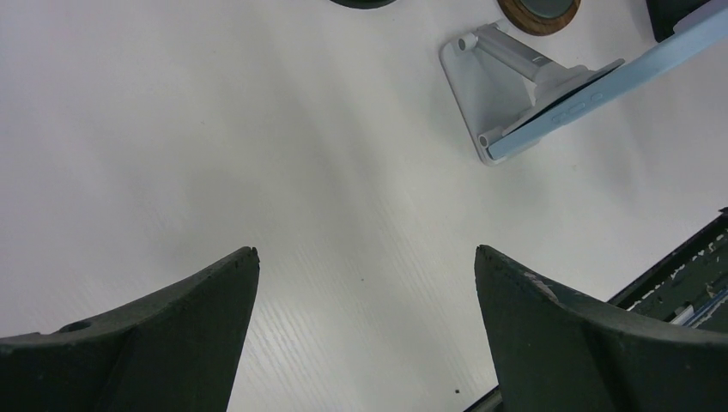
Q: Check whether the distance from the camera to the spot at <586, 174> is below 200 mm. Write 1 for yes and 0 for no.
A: 0
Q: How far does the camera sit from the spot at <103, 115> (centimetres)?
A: 23.4 cm
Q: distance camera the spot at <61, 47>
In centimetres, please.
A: 22.6 cm
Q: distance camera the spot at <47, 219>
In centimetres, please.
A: 22.8 cm
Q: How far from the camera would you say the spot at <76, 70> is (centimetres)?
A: 22.9 cm
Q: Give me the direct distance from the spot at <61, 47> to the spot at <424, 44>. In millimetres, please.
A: 247 mm
